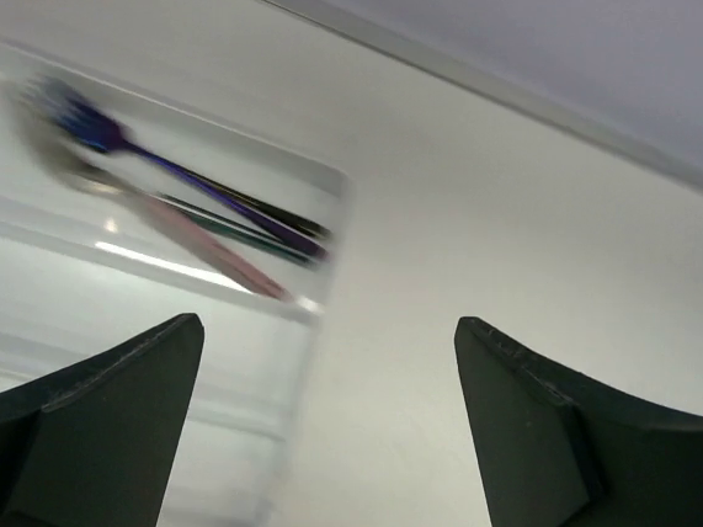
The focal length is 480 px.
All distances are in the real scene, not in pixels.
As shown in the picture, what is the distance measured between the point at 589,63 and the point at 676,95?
0.090m

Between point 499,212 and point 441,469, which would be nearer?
point 441,469

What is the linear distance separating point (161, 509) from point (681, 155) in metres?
0.568

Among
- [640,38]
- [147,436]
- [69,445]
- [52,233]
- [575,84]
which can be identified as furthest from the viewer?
[575,84]

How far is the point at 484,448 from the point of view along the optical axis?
11.9cm

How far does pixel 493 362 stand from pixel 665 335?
0.428 m

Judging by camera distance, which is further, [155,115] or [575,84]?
[575,84]

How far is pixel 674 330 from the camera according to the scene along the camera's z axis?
453 mm

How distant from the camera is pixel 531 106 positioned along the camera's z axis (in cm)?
45.1

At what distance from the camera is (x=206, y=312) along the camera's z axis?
325 millimetres

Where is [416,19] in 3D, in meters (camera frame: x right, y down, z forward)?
(0.055, -0.205, 0.404)

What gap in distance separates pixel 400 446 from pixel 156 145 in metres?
0.278

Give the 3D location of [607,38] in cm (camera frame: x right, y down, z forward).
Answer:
(20.4, -17.9, 38.5)

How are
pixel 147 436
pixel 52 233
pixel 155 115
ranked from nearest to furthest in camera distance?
pixel 147 436 < pixel 52 233 < pixel 155 115

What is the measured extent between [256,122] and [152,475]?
298 millimetres

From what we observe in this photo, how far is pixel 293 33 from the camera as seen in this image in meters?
0.389

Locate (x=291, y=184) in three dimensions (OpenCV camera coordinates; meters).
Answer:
(-0.045, -0.060, 0.363)

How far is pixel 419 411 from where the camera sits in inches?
14.24

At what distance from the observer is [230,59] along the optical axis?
368 mm

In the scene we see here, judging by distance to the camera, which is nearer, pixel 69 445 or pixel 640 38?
pixel 69 445

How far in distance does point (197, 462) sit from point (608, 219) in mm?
409

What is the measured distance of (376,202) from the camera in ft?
1.259

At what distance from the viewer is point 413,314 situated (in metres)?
0.375
